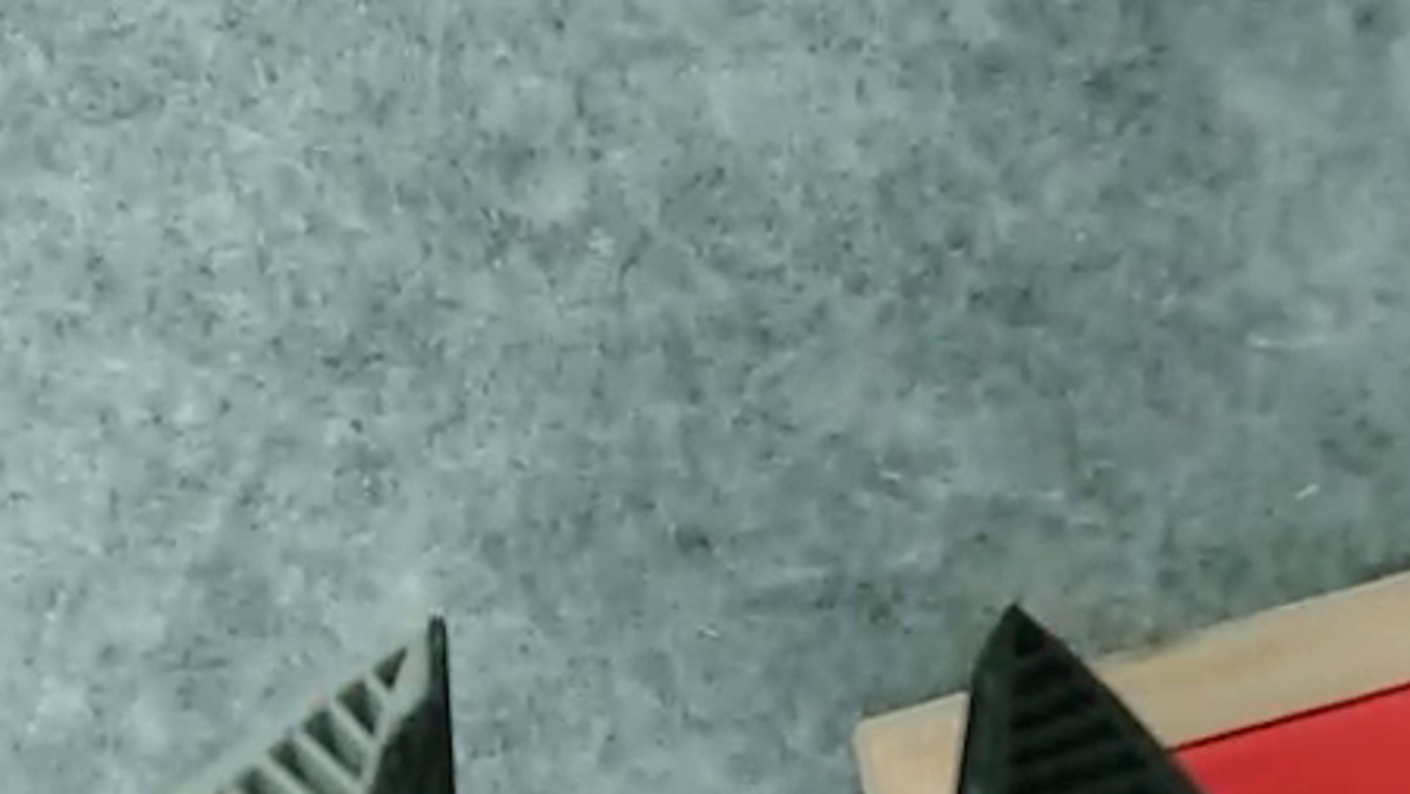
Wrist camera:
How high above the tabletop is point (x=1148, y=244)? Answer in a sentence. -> Point (x=1148, y=244) is 0.0 cm above the tabletop.
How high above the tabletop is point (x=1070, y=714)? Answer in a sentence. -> Measured up from the tabletop, point (x=1070, y=714) is at 5.3 cm.
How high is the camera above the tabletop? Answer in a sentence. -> The camera is 15.8 cm above the tabletop.
